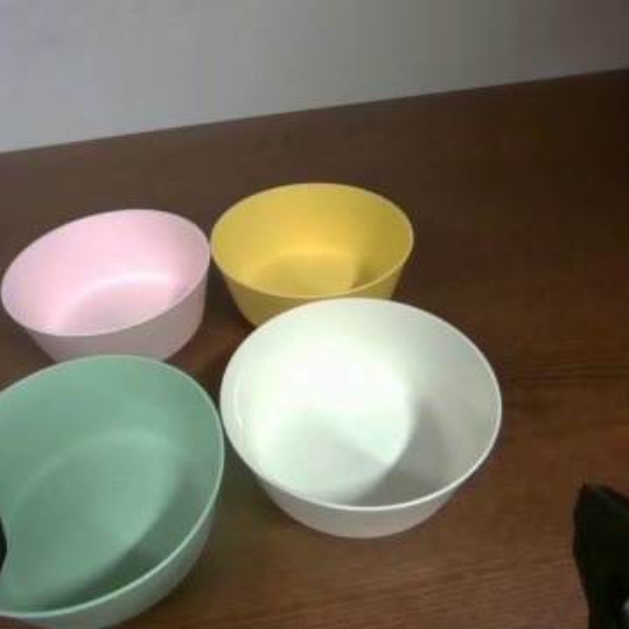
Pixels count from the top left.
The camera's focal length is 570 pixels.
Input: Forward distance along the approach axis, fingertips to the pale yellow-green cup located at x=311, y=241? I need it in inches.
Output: The fingertips would draw level with the pale yellow-green cup located at x=311, y=241 after a forward move of 12.2 inches.
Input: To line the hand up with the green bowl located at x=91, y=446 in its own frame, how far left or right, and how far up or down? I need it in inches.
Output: Aligning the claw with the green bowl located at x=91, y=446 in the tool frame takes 3.6 inches to the left and 4.2 inches down.
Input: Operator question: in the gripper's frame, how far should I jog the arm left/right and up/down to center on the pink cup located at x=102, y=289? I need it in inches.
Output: To line the gripper up with the pink cup located at x=102, y=289 in its own frame, it should move 4.6 inches to the left and 2.9 inches down.
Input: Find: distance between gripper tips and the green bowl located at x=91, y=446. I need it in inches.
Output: The separation between the fingertips and the green bowl located at x=91, y=446 measures 8.3 inches.
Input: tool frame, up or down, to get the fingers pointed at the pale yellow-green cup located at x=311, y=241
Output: In the end effector's frame, pointing straight at the pale yellow-green cup located at x=311, y=241 requires the gripper to move down.
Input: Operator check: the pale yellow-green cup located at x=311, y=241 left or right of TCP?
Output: Measured against the claw, the pale yellow-green cup located at x=311, y=241 lies right.
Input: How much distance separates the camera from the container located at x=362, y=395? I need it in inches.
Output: Along the camera's viewing axis, the container located at x=362, y=395 is 11.7 inches out.
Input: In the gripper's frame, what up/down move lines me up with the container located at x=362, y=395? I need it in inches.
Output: The TCP, moving up or down in the gripper's own frame to center on the container located at x=362, y=395, needs to go 3.6 inches down.
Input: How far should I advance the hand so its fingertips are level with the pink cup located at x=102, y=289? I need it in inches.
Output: Ignoring sideways offset, the pink cup located at x=102, y=289 is ahead of the fingertips along the gripper's pointing direction by 11.0 inches.
